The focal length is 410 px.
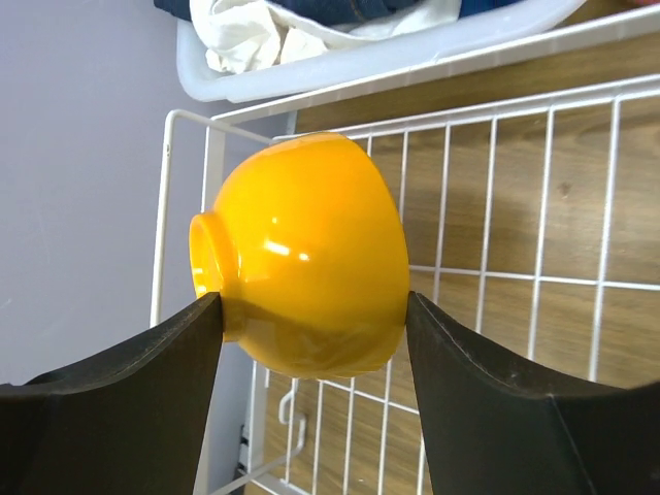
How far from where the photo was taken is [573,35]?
0.135m

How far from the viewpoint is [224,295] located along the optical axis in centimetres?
13.4

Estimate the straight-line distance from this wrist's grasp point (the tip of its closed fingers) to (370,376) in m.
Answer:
0.179

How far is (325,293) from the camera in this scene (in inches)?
5.06

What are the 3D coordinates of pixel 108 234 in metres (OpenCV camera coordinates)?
(-0.166, -0.013, 0.298)

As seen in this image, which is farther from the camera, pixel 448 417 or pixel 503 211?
pixel 503 211

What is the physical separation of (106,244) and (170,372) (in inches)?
9.46

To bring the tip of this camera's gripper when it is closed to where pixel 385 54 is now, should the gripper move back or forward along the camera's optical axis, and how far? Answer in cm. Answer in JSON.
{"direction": "forward", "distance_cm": 3.0}

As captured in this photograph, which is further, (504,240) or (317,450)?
(317,450)

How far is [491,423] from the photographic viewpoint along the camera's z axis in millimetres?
67

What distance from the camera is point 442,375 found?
0.315ft

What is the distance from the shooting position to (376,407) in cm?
30.4

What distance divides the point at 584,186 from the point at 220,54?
0.772 ft

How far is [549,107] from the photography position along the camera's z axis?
0.635ft

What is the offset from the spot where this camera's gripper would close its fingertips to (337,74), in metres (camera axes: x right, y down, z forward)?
(0.009, -0.105, 0.046)

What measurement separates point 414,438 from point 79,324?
0.839 ft

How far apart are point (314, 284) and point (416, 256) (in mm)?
171

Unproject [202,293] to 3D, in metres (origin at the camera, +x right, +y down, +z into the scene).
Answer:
(-0.049, 0.015, 0.151)

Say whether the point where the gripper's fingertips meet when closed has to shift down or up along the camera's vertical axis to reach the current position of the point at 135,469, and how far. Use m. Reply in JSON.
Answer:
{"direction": "down", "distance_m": 0.025}

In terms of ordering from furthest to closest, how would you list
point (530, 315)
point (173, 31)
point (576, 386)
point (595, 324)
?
1. point (173, 31)
2. point (530, 315)
3. point (595, 324)
4. point (576, 386)

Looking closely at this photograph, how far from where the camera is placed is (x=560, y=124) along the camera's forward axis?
0.230 meters

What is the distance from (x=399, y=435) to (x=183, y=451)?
0.220 metres

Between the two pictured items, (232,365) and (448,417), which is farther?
(232,365)

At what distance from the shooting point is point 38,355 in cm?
27.7

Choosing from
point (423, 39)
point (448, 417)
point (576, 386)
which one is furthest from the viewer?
point (423, 39)

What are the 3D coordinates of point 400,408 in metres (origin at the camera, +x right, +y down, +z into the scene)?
(0.049, 0.113, 0.291)

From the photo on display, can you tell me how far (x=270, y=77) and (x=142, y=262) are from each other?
185 millimetres
